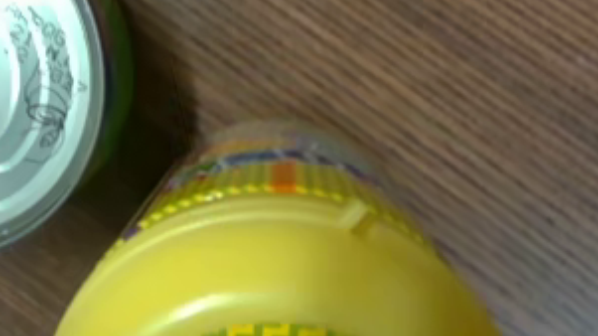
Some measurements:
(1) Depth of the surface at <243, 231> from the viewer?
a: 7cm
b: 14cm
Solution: a
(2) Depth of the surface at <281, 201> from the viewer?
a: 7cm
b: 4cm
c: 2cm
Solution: a
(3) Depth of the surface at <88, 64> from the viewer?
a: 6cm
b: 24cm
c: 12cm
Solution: c
